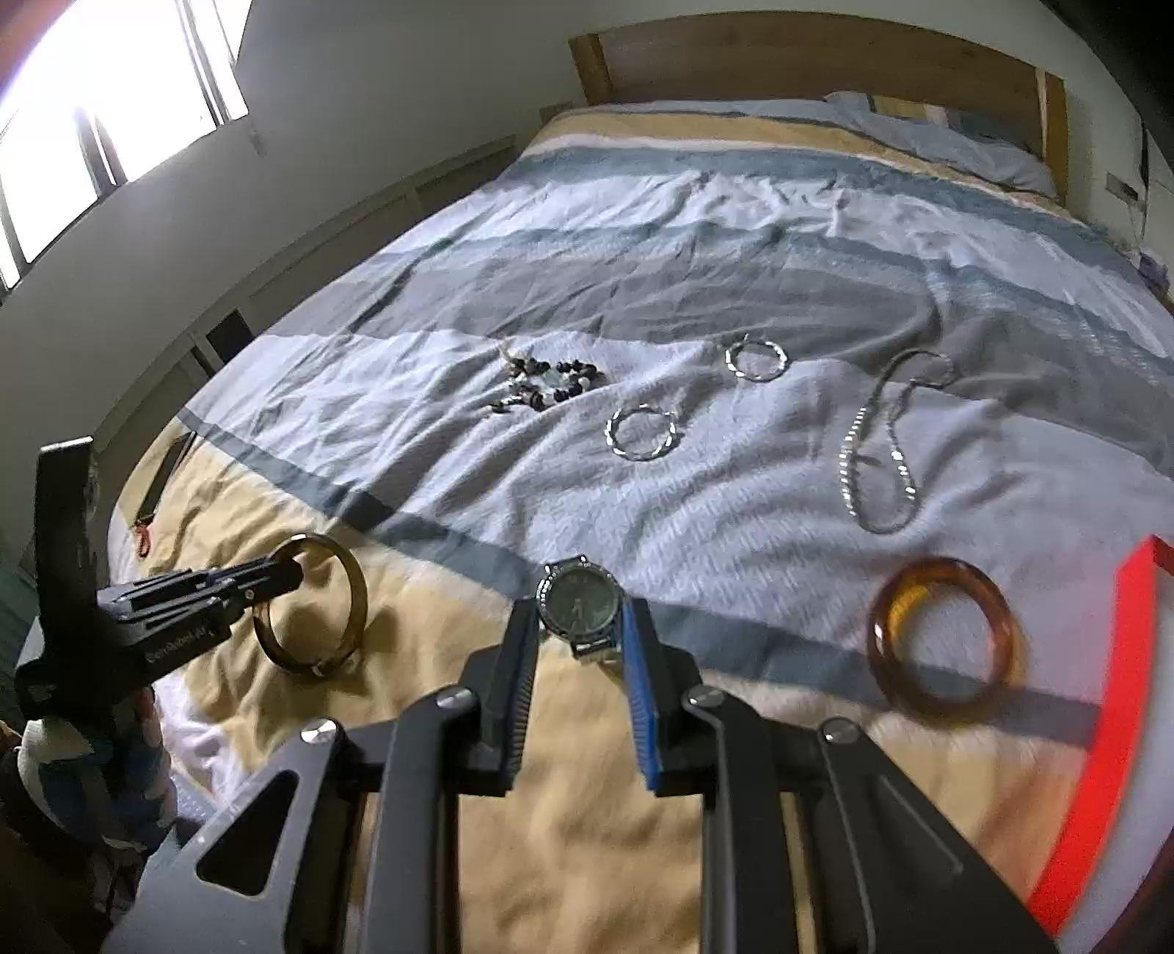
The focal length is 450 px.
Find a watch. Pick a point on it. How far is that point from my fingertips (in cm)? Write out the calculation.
Where the fingertips would meet: at (584, 617), depth ≈ 12.9 cm
Watch: at (580, 597), depth ≈ 12.1 cm
Forward = object depth - fingertip depth = 12.1 - 12.9 = -0.8 cm
Right of the fingertips ≈ -0.1 cm
Down from the fingertips ≈ -0.8 cm
Total distance = √(forward² + right² + down²) = √((-0.8)² + (-0.1)² + (-0.8)²) = 1.1 cm
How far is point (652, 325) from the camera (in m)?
0.315
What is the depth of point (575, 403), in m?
0.272
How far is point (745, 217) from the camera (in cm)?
44.4
